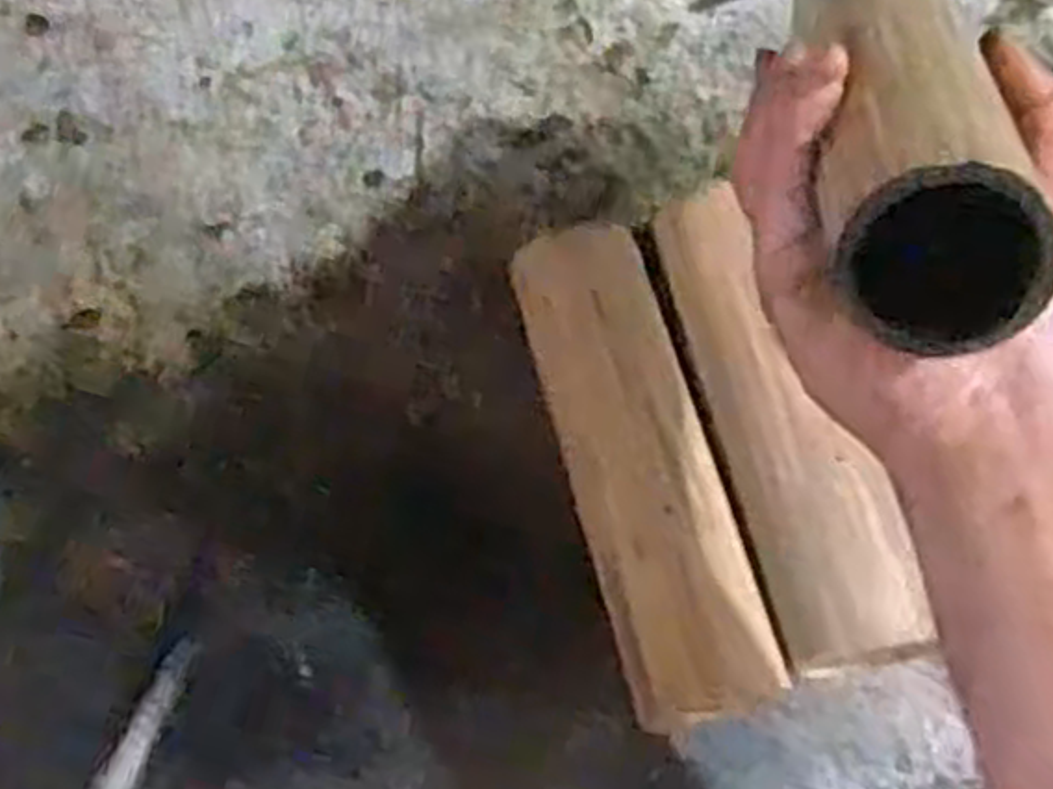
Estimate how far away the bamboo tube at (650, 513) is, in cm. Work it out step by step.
Opposite edges: (557, 233), (721, 716)
True span ~ 18.5 cm
Span in pixels = sqrt((721 - 557)**2 + (716 - 233)**2) = 510 px
Focal length ~ 1350 px
Distance = focal length * true span / span in pixels = 1350 * 18.5 / 510 = 49.0 cm
